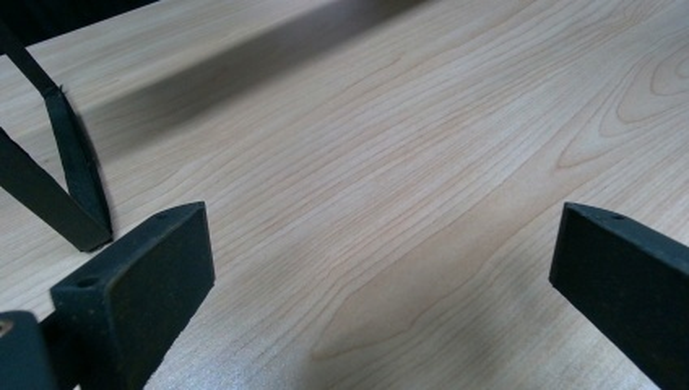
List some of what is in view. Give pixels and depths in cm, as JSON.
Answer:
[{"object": "rack leg", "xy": [73, 177], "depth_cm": 16.4}]

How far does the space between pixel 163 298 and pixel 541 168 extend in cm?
13.0

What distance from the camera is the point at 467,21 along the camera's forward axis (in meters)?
0.218

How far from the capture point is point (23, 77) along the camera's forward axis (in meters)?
0.271

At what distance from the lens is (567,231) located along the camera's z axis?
80 mm

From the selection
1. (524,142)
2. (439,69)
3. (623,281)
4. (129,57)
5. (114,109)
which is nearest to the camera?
(623,281)

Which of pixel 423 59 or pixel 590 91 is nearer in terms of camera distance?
pixel 590 91

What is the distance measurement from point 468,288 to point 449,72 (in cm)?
12.2

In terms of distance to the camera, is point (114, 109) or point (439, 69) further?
point (114, 109)

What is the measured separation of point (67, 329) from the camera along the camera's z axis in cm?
5.5

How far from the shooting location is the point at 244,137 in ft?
0.571

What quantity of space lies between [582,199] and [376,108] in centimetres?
9.5

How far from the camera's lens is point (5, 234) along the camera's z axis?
0.153 m

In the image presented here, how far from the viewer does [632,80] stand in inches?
6.20

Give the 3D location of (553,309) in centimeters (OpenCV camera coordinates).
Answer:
(5.9, 3.2, 9.8)

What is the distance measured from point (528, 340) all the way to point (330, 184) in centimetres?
8.6

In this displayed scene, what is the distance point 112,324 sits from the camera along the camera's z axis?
0.056 metres

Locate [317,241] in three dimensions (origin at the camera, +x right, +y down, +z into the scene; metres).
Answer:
(-0.010, 0.016, 0.127)
